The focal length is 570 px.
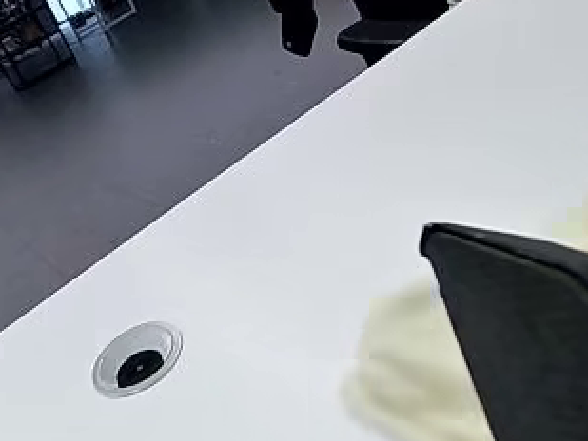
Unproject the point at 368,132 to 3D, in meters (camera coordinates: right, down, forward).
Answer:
(0.066, -0.081, 0.553)

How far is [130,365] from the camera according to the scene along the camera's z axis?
36.5 centimetres

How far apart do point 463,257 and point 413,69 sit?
579mm

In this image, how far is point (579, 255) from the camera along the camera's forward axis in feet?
0.247

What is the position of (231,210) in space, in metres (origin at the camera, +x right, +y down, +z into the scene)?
(-0.056, -0.009, 0.510)

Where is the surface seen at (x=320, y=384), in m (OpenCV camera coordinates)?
(0.013, 0.085, 0.301)

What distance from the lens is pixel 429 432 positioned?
25.6cm

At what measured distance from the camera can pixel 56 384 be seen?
1.220 feet

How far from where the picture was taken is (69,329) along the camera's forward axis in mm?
424

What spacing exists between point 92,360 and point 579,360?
366mm

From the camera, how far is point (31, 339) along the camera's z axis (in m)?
0.431

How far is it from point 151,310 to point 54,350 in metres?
0.081

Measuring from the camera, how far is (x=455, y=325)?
3.94 inches

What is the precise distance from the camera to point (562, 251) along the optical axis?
7.8 centimetres

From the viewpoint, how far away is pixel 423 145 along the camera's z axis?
1.627ft
